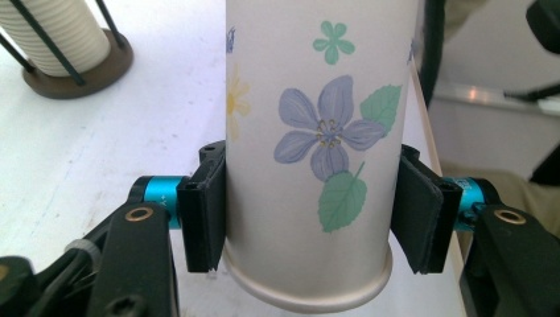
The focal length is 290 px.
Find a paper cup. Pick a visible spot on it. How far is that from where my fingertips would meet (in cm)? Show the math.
Where the fingertips would meet: at (304, 177), depth ≈ 11.4 cm
Paper cup: at (317, 57), depth ≈ 6.8 cm
Ahead = object depth − fingertip depth = 6.8 − 11.4 = -4.6 cm
Right of the fingertips ≈ -0.1 cm
Down from the fingertips ≈ -3.2 cm
Distance = √(ahead² + right² + down²) = √((-4.6)² + (-0.1)² + (-3.2)²) = 5.6 cm
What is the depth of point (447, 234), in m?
0.08
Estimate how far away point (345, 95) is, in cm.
7.1
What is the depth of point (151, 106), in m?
0.28
